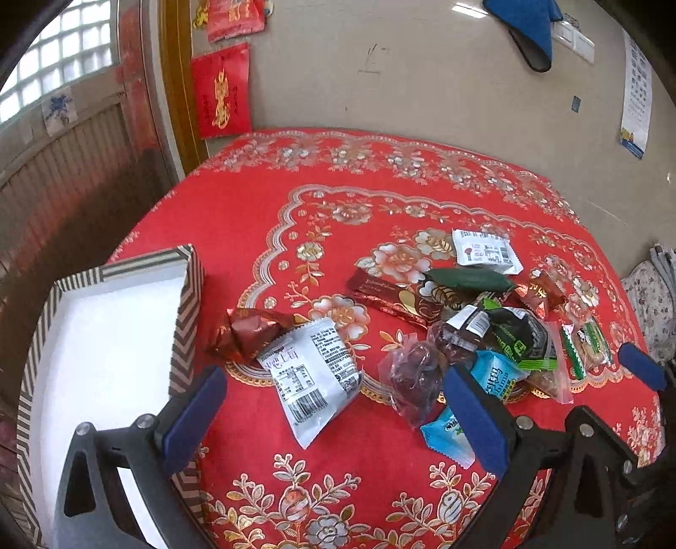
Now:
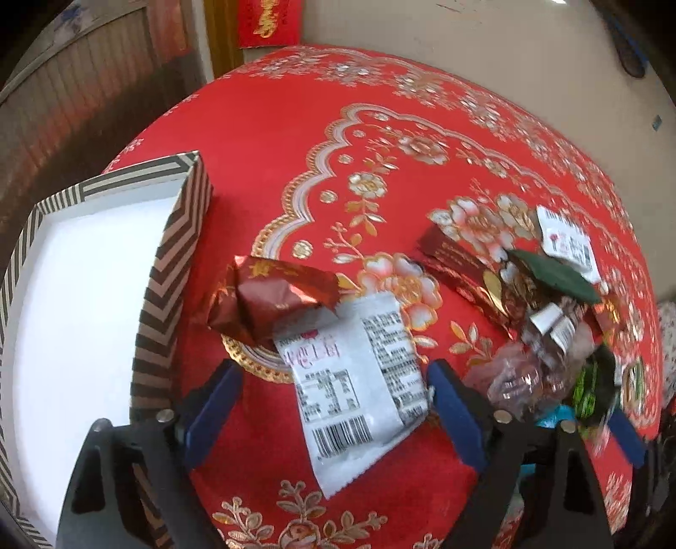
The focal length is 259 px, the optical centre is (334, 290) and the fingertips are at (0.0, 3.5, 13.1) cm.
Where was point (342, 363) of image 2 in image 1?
[300, 361]
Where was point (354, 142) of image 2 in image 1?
[299, 221]
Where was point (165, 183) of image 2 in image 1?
[171, 268]
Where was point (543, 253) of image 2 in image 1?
[459, 265]
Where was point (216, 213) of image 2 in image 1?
[209, 286]
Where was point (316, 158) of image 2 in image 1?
[273, 238]
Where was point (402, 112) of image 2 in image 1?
[335, 186]
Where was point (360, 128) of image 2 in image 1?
[302, 207]
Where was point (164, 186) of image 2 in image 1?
[171, 270]
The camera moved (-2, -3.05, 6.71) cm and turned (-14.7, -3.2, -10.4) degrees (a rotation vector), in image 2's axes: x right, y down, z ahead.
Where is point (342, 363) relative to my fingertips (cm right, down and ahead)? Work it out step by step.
Match in image 1: (300, 361)
Lens distortion: small
With the camera's turn undone = (300, 361) rotated by (14.7, 3.2, 10.4) degrees = (310, 287)
Parallax in y = 287 - 363 = -76 px
Pixels from centre = 287 - 290 = -3 px
Depth = (focal length * move down - pixels from centre * move ahead) / parallax = (259 * (-3.05) - (-3) * 6.71) / (-76) = (-789.95 - (-20.13)) / (-76) = -769.82 / (-76) = 10.1 cm
Right of the camera = (x - centre x) * depth / focal length = (342 - 334) * 10.1 / 259 = 0.3 cm
Down from the camera = (y - centre y) * depth / focal length = (363 - 290) * 10.1 / 259 = 2.8 cm
From the fingertips = (right, down, depth) - fingertips = (0.3, 2.8, 10.1) - (0.0, 3.5, 13.1) = (0.3, -0.7, -3.0) cm
Between the fingers? maybe
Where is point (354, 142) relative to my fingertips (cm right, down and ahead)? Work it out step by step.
Match in image 1: (299, 221)
Lens distortion: too large to triangulate
Depth ≈ 19.2 cm
Right of the camera ≈ 1.7 cm
Down from the camera ≈ -12.4 cm
From the fingertips = (right, down, depth) - fingertips = (1.7, -12.4, 19.2) - (0.0, 3.5, 13.1) = (1.7, -15.9, 6.1) cm
Between the fingers? no
